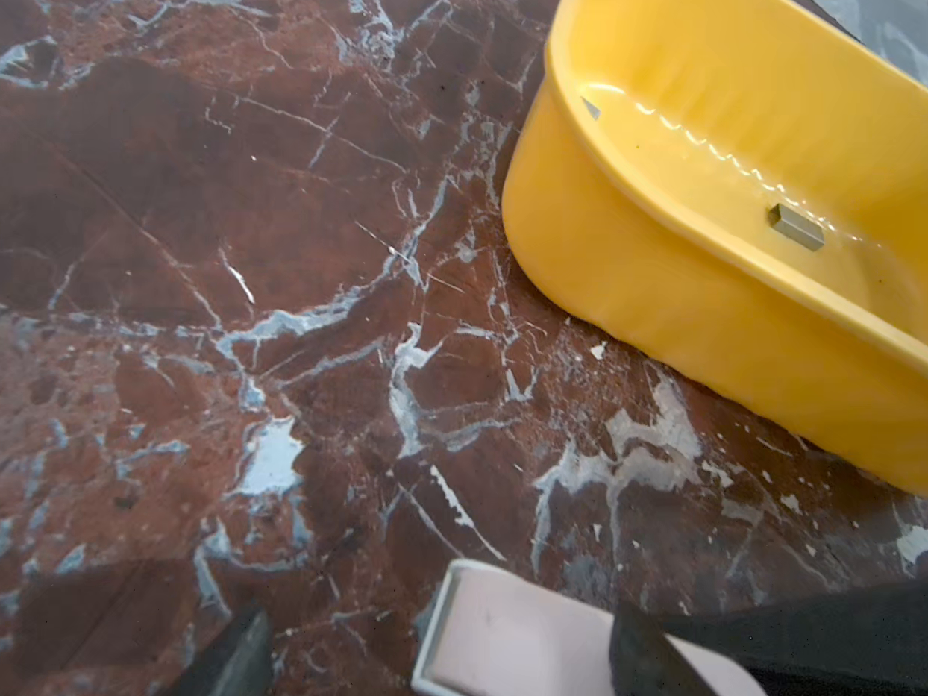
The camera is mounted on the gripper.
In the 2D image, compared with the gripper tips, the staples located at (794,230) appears higher.
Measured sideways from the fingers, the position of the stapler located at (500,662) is 0.013 m right.
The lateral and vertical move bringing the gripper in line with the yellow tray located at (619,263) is 0.056 m right and 0.040 m up.
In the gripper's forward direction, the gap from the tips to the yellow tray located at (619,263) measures 0.083 m.
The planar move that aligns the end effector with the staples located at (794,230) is 0.176 m right and 0.025 m up.
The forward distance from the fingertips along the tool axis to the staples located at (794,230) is 0.179 m.
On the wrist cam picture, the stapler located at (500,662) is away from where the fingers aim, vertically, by 0.010 m down.
